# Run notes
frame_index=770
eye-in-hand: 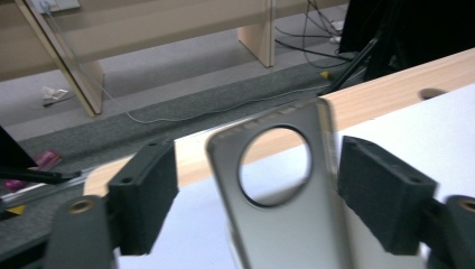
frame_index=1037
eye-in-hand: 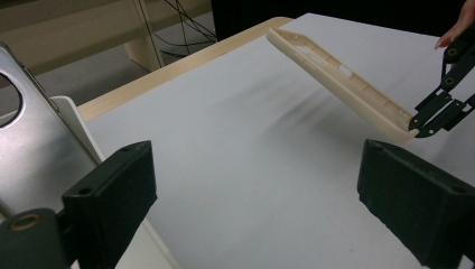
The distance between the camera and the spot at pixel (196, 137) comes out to 31.0 cm.
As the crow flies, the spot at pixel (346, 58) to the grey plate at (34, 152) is 44.8 cm.
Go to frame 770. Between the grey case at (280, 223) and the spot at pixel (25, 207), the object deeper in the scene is the spot at pixel (25, 207).
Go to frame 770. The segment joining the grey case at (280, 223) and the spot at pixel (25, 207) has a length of 139.0 cm.
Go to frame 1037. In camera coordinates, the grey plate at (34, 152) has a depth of 21.5 cm.
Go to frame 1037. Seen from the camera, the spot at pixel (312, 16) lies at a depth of 57.1 cm.
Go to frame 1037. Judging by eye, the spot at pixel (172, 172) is 26.8 cm from the camera.
